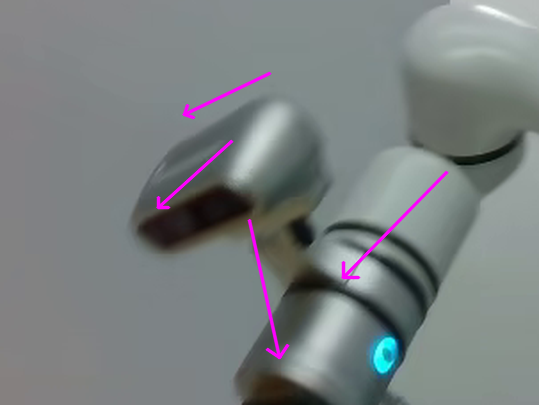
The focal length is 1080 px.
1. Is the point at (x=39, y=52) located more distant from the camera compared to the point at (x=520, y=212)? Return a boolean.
False
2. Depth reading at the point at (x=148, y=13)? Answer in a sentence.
The depth is 88.0 cm.
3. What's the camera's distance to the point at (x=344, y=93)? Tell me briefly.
About 87.6 cm from the camera.
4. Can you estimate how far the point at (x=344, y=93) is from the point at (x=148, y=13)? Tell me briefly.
About 17.1 cm.
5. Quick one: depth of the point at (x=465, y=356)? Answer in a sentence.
I'd say 243.2 cm.
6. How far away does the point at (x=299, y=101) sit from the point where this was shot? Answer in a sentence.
It's about 87.6 cm away.
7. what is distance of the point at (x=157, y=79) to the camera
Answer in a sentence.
The point at (x=157, y=79) sits about 87.6 cm away.
